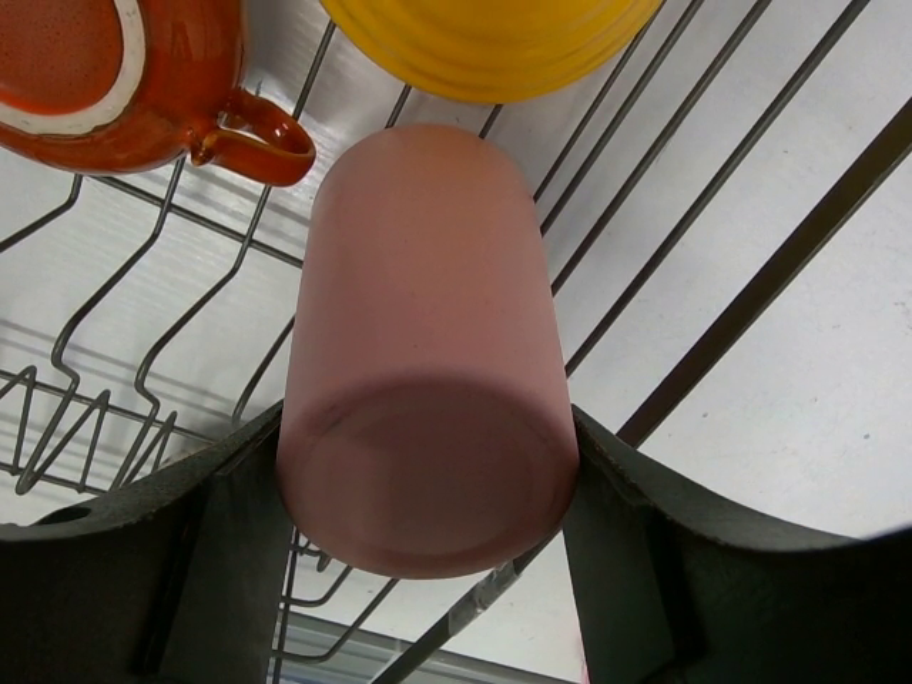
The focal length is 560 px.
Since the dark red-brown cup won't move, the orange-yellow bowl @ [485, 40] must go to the left in the image to meet it.
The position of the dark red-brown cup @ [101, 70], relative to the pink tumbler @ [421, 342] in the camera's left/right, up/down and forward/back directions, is 7.4 centimeters to the left, 6.2 centimeters up and 2.6 centimeters forward.
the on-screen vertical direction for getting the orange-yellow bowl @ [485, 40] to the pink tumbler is down
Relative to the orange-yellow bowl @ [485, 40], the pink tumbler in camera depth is closer.
